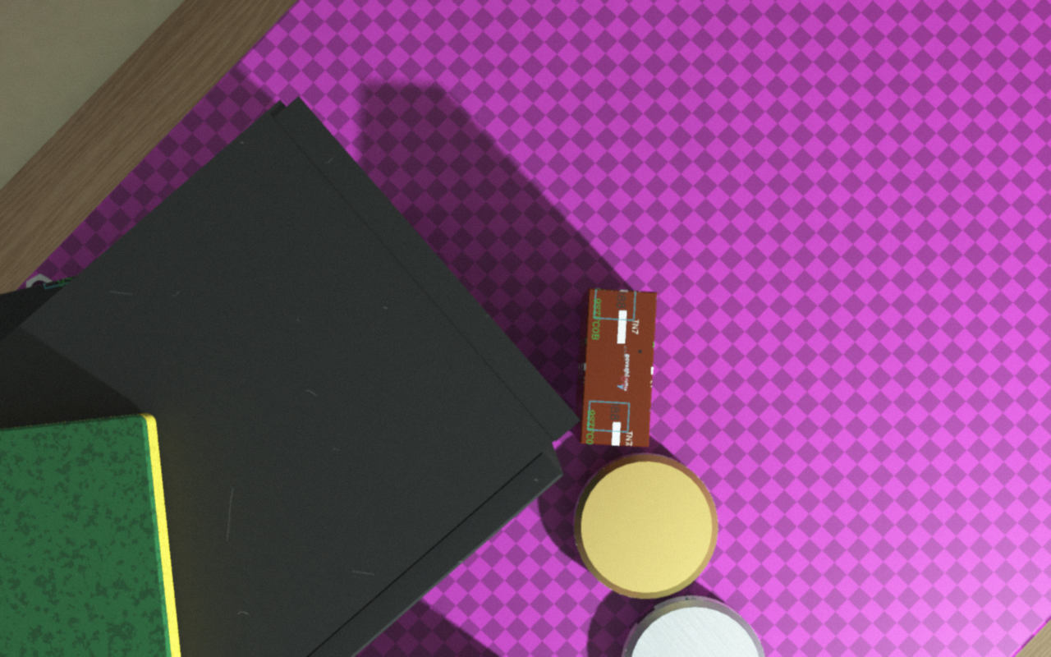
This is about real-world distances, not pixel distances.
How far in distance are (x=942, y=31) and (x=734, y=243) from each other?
179mm

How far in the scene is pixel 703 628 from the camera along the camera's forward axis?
4.802ft

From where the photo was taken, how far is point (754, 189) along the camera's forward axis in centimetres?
150.3

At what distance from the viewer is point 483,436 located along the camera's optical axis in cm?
90.0

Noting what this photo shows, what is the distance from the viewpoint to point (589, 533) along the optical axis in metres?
1.465

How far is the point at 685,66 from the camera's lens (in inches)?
59.21

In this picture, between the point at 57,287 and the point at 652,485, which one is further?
the point at 652,485

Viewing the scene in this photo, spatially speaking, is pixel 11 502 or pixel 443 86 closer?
pixel 11 502

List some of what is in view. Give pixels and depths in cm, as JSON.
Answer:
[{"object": "box", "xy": [615, 367], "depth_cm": 134.0}]

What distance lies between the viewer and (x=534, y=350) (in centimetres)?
150.1

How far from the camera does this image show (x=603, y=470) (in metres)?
1.469

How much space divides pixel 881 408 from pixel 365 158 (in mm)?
345

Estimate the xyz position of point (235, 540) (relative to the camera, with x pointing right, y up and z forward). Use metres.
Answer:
(-0.105, -0.077, 0.899)

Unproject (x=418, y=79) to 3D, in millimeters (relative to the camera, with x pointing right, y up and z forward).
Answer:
(-65, 150, 1504)

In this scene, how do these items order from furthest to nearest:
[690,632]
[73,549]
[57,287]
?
[690,632]
[57,287]
[73,549]

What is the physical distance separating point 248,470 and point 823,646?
675 mm

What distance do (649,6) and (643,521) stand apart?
1.019 feet

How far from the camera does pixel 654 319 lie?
134.1 cm
